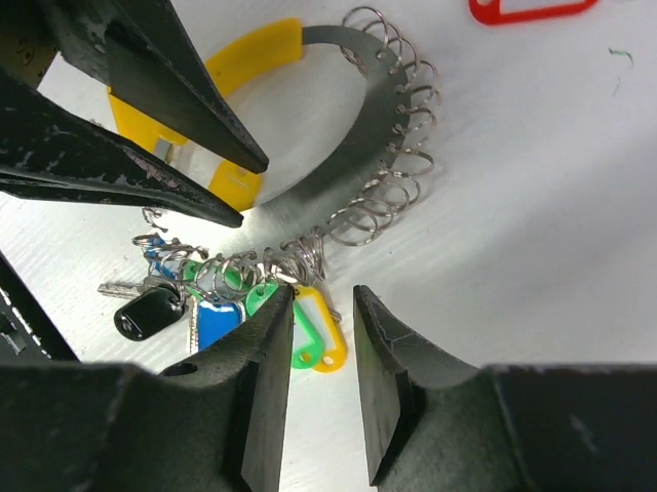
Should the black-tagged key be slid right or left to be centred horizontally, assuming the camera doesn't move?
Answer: Right.
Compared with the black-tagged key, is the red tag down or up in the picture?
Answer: Up.
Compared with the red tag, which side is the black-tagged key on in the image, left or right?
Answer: Left.
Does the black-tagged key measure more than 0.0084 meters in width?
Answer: Yes.
